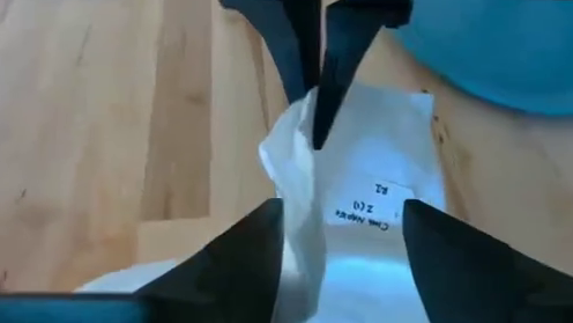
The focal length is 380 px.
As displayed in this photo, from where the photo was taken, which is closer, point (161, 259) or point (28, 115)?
point (161, 259)

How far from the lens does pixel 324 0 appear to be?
1.259ft

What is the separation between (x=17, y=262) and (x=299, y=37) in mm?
210

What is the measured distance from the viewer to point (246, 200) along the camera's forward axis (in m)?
0.26

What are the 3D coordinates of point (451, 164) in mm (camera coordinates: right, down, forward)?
(127, 3, 281)

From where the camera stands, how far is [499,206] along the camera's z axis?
26.4 cm

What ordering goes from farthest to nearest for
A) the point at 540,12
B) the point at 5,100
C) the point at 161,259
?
1. the point at 540,12
2. the point at 5,100
3. the point at 161,259

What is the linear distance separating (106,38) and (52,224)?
0.570 ft

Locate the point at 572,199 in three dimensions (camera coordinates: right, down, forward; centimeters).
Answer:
(21.7, 2.9, 27.0)

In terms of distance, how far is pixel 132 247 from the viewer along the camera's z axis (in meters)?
0.24

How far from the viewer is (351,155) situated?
243 millimetres

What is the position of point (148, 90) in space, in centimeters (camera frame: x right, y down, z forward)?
(-11.0, -5.7, 30.5)

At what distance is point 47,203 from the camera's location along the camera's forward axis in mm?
249

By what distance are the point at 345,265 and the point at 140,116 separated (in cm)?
18.8

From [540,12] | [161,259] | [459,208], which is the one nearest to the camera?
[161,259]

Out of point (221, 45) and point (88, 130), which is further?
point (221, 45)

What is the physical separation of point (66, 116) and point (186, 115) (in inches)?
3.45

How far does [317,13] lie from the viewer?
17.5cm

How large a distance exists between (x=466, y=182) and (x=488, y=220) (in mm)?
32

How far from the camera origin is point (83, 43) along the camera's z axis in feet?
1.08

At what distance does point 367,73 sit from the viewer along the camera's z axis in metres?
0.33

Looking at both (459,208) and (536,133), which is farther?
(536,133)

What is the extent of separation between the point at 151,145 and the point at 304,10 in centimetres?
16.4
